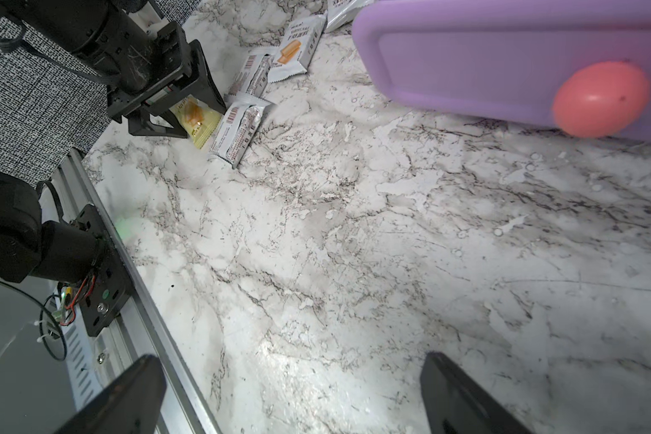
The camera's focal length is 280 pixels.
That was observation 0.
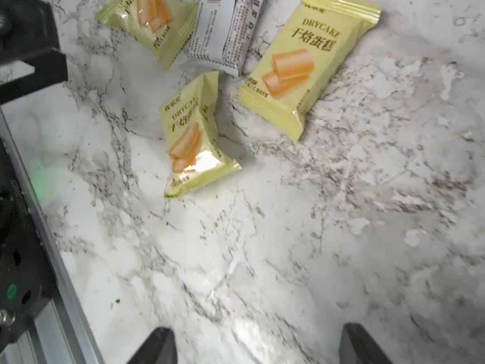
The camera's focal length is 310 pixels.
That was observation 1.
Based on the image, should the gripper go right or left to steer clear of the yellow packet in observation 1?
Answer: Left
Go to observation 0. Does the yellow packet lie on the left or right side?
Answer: Left
